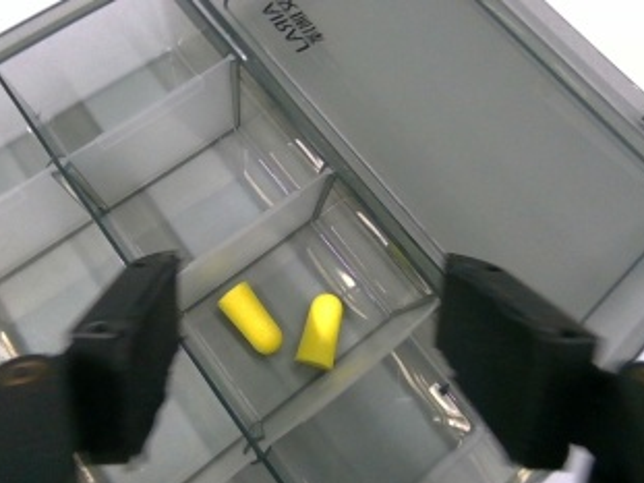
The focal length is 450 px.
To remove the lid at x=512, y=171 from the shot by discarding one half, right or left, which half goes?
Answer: Right.
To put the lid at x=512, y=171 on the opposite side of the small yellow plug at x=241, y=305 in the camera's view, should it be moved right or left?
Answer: Left.
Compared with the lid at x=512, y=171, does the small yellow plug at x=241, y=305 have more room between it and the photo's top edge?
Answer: Yes.
